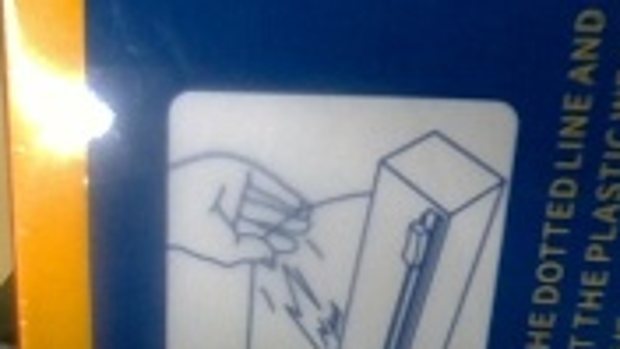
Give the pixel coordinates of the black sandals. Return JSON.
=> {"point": null}
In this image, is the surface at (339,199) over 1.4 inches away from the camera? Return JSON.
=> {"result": true}
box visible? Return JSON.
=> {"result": true}
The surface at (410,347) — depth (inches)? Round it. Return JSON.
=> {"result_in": 3}
